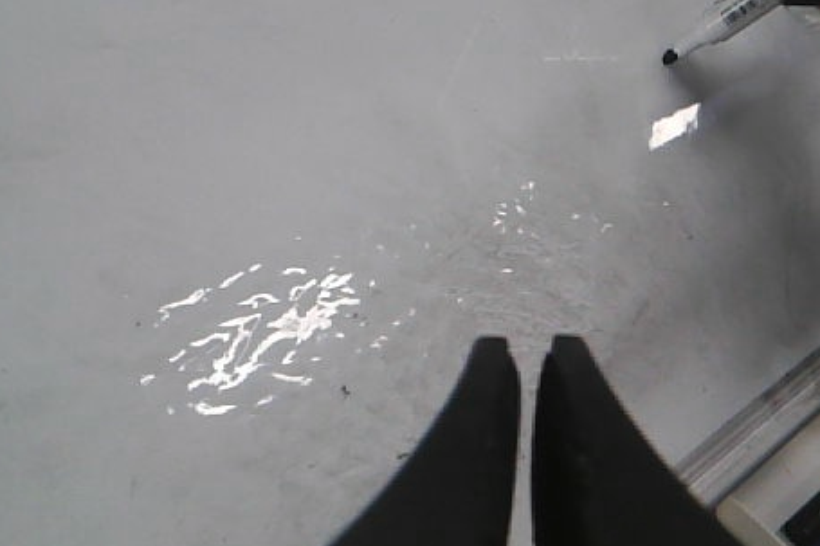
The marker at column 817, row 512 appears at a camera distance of 50 centimetres.
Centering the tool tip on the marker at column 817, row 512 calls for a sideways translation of 16 centimetres to the right.
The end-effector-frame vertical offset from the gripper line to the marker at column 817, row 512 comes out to 29 centimetres down.
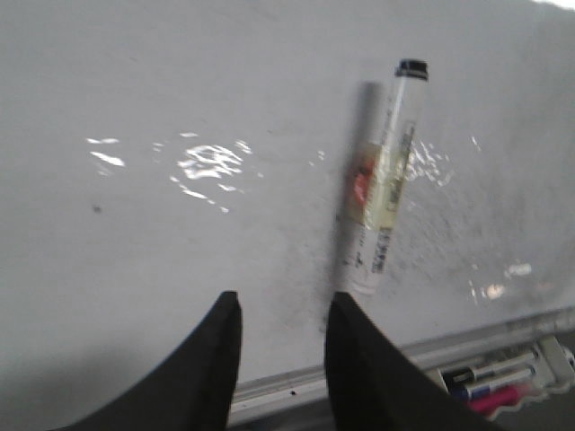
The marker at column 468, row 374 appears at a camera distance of 48 centimetres.
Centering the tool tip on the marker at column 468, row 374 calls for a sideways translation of 20 centimetres to the right.
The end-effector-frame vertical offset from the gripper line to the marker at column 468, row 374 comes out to 27 centimetres down.
